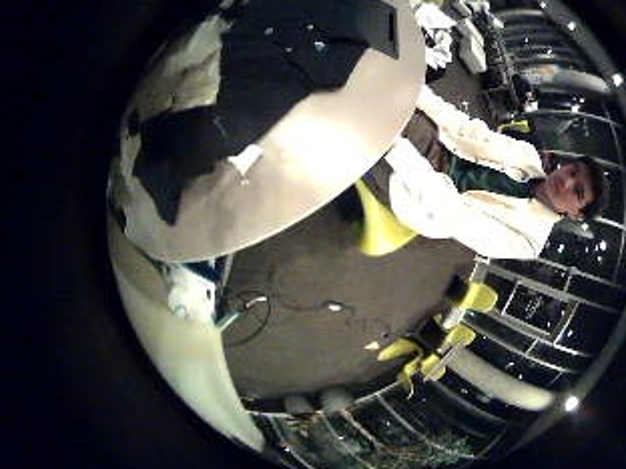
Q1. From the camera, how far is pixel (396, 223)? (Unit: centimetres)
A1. I'd estimate 60.1 centimetres.

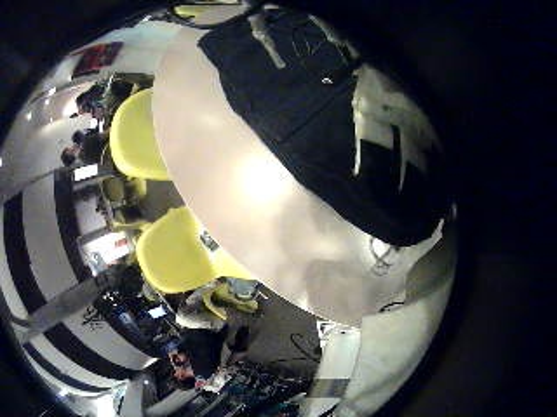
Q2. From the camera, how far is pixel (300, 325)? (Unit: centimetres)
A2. I'd estimate 110.9 centimetres.

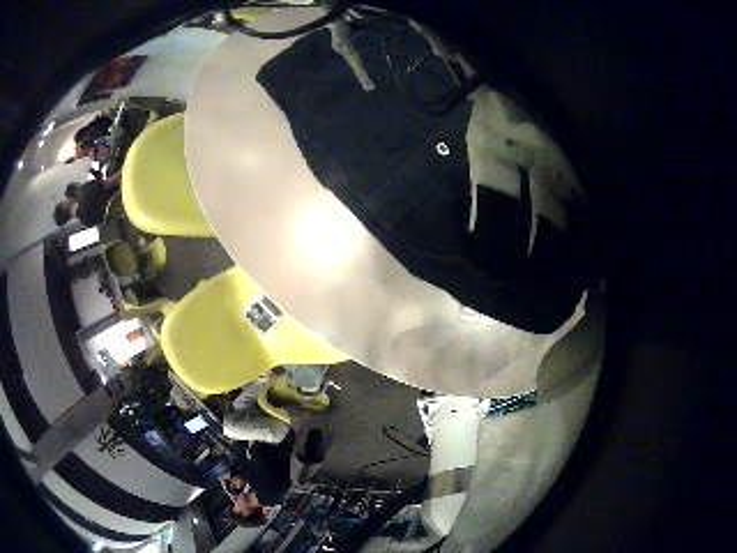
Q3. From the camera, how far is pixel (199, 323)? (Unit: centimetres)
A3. I'd estimate 63.1 centimetres.

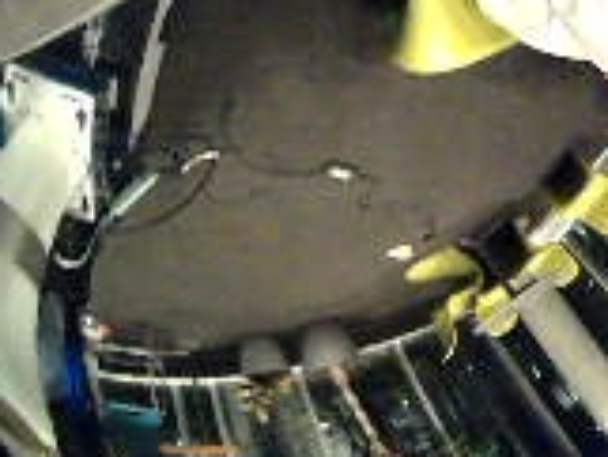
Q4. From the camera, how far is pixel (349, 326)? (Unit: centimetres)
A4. I'd estimate 317.0 centimetres.

